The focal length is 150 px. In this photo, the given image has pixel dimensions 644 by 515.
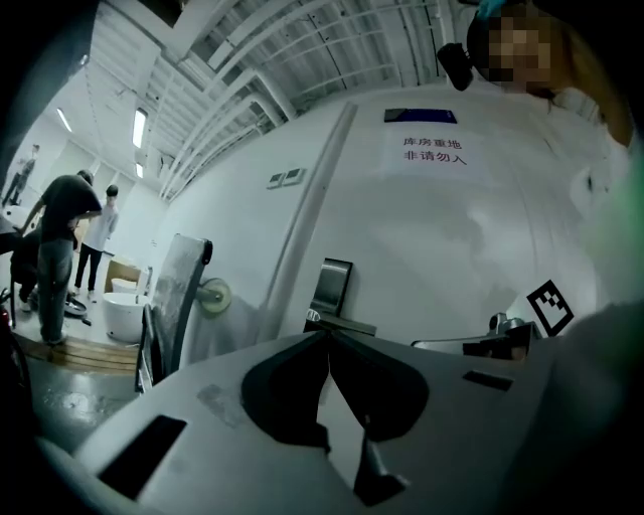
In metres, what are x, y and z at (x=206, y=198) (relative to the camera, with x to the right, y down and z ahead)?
(-1.074, -0.529, 1.138)

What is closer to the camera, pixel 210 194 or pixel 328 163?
pixel 328 163

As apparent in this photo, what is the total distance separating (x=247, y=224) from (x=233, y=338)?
0.47 metres

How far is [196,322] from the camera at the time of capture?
588mm

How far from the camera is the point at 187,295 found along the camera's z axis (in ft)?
1.13

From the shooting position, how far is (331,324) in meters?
0.25

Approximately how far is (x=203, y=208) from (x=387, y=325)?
150.8 cm

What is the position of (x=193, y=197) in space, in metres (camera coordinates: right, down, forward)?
(-1.643, -0.741, 1.495)

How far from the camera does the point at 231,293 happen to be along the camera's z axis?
1.737ft

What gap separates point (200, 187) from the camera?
58.36 inches

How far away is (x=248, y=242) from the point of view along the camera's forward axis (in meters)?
0.59

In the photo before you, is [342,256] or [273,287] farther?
[273,287]

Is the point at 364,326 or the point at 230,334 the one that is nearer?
the point at 364,326

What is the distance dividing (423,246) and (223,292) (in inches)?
24.50

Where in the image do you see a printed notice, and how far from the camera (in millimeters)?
[434, 151], 342 millimeters

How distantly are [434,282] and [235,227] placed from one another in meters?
0.80

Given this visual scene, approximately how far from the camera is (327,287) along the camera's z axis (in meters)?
0.34

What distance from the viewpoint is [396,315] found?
27.0 centimetres
